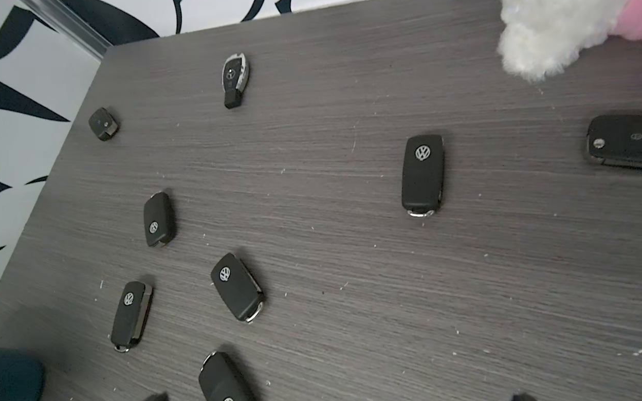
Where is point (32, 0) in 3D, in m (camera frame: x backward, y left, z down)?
(-0.634, 0.479, -0.312)

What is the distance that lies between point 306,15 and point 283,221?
28.3cm

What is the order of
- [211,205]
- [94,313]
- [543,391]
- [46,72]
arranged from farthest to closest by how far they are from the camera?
[46,72], [94,313], [211,205], [543,391]

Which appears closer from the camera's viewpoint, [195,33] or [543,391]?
[543,391]

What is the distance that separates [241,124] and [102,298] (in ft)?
0.89

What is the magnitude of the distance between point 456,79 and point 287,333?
275 millimetres

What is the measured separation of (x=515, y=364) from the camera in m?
0.22

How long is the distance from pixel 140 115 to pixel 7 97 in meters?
0.24

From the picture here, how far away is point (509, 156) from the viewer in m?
0.28

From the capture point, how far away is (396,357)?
261 mm

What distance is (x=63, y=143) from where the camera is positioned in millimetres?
682

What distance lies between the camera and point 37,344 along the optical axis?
49.0 cm

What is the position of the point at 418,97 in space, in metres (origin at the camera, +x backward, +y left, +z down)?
(-0.343, -0.099, -0.096)

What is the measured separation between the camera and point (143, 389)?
374mm

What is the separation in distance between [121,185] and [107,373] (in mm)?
245

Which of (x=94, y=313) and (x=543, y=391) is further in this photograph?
(x=94, y=313)

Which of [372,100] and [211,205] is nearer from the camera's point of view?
[372,100]

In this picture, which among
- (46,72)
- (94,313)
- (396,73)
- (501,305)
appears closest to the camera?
(501,305)

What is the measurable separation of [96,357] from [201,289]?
16.2cm

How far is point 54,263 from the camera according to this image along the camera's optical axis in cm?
54.6

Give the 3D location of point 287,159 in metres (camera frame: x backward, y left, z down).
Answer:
(-0.394, 0.036, -0.042)

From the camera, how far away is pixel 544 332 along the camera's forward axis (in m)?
0.22

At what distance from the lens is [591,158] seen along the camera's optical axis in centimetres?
23.7
